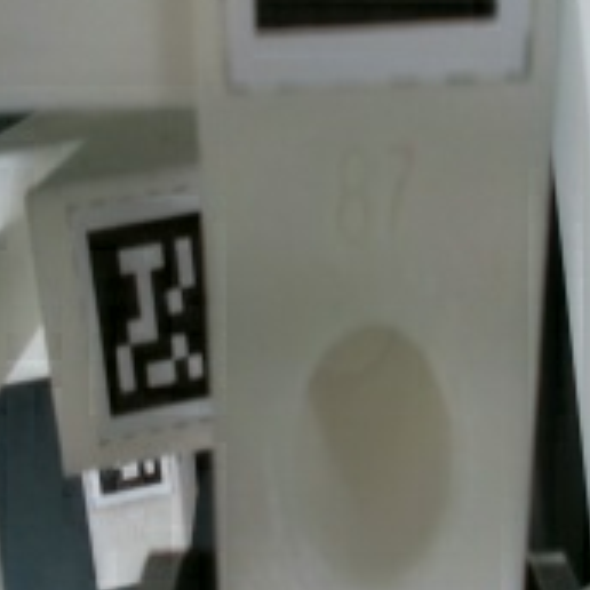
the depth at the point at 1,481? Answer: Somewhere near 0.21 m.
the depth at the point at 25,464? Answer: Somewhere near 0.21 m.
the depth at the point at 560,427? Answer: Somewhere near 0.21 m.
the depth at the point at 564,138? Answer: Somewhere near 0.18 m.
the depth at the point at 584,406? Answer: Somewhere near 0.20 m.
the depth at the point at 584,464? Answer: Somewhere near 0.21 m.
